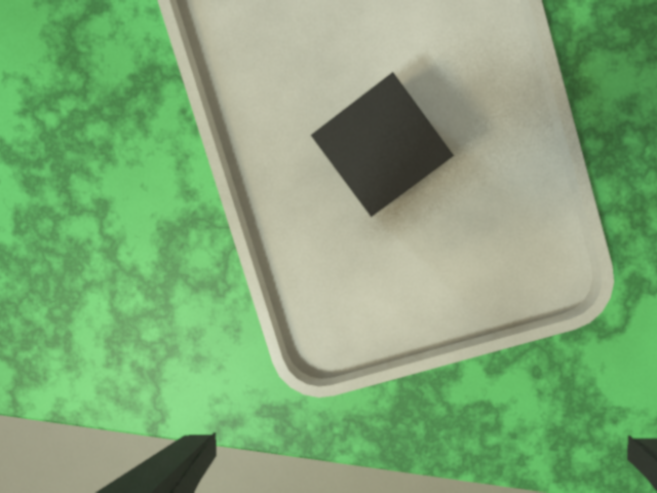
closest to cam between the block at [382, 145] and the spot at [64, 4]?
The block at [382, 145]
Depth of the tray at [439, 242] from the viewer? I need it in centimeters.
~23.1 cm
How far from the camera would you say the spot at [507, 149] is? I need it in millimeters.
~224 mm
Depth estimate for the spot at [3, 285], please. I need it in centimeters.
~25.6 cm
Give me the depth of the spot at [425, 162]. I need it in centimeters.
~19.2 cm
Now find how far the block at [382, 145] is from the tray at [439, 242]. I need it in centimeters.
~5.9 cm
